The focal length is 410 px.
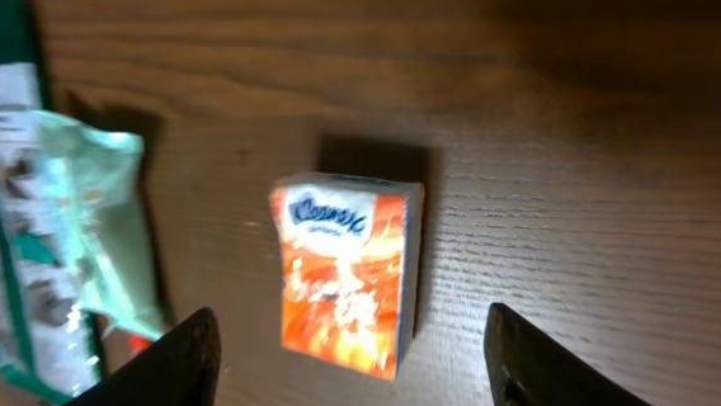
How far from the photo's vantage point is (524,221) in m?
0.148

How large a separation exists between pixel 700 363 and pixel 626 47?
0.339ft

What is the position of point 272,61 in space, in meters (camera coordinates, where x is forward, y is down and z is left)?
(0.173, -0.061, 0.038)

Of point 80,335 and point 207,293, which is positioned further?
point 80,335

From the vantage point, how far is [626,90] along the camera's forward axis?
0.126 metres

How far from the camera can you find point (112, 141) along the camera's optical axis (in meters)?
0.206

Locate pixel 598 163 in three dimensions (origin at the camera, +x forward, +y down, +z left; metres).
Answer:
(0.134, -0.013, -0.076)

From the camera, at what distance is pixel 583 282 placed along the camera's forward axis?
145mm

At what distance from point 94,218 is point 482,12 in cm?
20.2

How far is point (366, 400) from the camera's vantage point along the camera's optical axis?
0.199m

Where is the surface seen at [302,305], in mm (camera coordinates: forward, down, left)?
(157, 39, 22)

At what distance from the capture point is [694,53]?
4.61 inches

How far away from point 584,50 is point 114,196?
0.217 m

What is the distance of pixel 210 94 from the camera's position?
192 mm

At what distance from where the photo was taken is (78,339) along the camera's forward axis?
0.284m

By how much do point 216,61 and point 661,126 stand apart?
0.173m

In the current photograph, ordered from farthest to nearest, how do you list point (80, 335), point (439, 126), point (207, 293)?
1. point (80, 335)
2. point (207, 293)
3. point (439, 126)

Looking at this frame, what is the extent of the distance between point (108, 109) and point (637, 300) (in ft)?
0.863

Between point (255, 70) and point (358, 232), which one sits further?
point (255, 70)

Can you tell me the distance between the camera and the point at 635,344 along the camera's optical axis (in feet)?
0.471

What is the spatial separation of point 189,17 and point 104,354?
0.247 m

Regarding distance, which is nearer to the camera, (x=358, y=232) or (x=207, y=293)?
(x=358, y=232)

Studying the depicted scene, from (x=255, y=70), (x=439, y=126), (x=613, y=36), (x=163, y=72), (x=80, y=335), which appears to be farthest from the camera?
(x=80, y=335)
